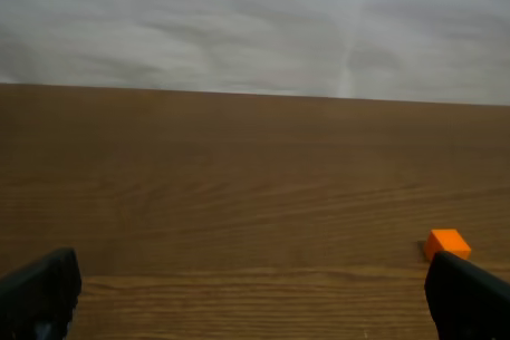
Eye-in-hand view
> gripper to the orange cube: go left or go right?
right
> What distance along the pointing axis separates the jaws from the orange cube? Round it.
0.20 metres
